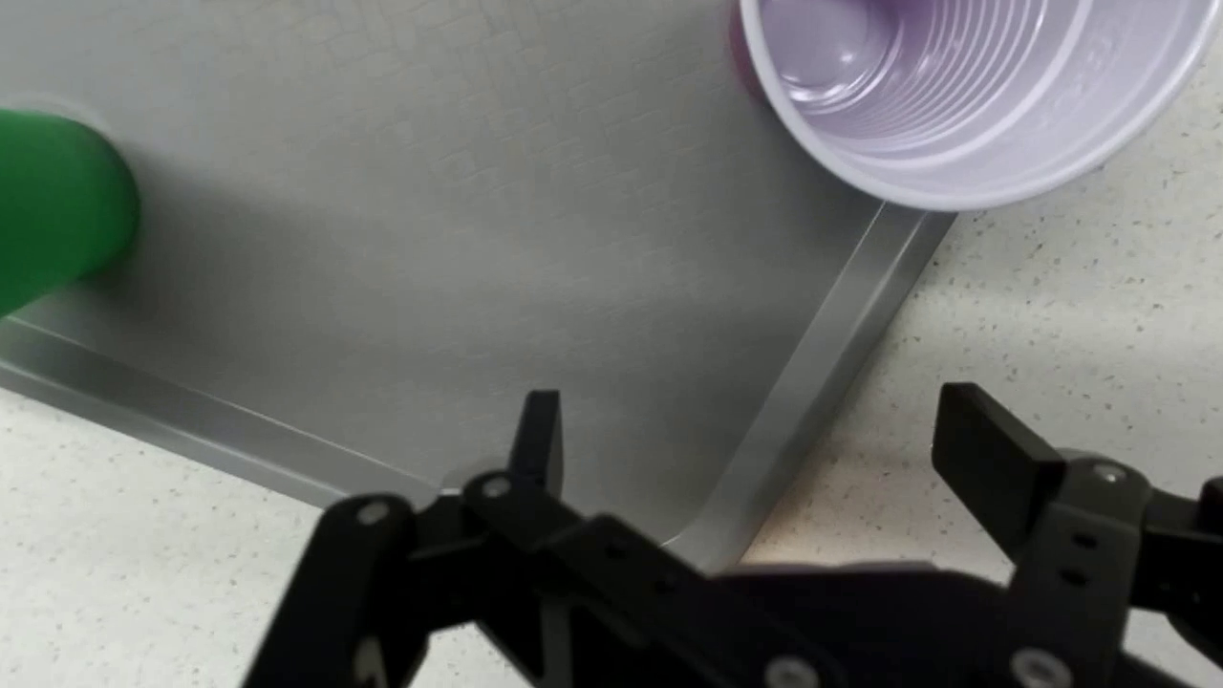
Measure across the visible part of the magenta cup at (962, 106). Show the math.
Actual size ≈ 7.8 cm
Endpoints: (771, 106), (1166, 106)
Size in the image = 1166 - 771 = 395 px
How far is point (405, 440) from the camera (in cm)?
29.1
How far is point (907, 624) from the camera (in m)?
0.084
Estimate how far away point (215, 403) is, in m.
0.284
